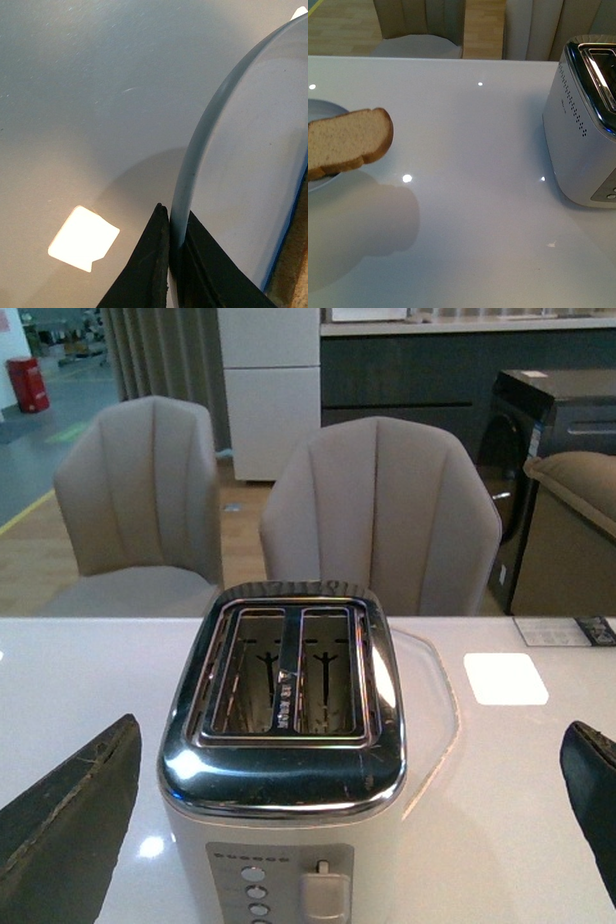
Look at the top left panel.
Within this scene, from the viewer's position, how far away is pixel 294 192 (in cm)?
15.3

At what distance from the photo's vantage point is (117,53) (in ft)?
0.620

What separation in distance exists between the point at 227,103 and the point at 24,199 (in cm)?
14.8

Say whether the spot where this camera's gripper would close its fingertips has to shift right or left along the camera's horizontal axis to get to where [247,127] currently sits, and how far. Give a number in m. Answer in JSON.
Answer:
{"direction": "right", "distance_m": 0.039}

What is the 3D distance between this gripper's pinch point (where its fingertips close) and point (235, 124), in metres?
0.051

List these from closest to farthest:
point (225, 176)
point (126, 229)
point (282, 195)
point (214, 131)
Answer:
point (214, 131)
point (225, 176)
point (282, 195)
point (126, 229)

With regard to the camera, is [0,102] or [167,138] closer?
[0,102]

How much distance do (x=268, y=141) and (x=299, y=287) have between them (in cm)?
7.8

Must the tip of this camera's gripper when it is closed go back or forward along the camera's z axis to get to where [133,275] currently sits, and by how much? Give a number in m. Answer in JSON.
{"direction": "back", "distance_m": 0.036}

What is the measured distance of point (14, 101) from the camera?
0.164 metres

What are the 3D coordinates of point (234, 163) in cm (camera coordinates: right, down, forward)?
(3.8, 0.5, 12.2)

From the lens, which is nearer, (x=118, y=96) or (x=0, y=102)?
(x=0, y=102)

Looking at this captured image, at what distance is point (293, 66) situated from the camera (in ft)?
0.441

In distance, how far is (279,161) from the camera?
0.468ft

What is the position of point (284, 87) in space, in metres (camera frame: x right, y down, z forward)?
(0.069, -0.035, 0.136)

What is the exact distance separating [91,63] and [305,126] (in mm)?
146

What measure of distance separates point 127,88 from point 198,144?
0.123 m

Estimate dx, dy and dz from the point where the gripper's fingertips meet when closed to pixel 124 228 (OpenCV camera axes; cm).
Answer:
(-2.9, 3.5, 9.5)

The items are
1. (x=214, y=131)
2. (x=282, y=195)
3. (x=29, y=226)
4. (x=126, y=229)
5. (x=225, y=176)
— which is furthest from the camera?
(x=126, y=229)

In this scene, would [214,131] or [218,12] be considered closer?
[214,131]

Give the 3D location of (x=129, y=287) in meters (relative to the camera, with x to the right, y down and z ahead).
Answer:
(-0.006, 0.033, 0.062)

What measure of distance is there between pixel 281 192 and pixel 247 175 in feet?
0.108

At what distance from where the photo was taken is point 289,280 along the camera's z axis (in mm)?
138

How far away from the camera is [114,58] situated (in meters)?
0.188

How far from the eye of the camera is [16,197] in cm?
16.8

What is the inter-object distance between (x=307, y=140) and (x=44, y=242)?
0.184 meters

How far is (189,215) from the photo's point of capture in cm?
8.6
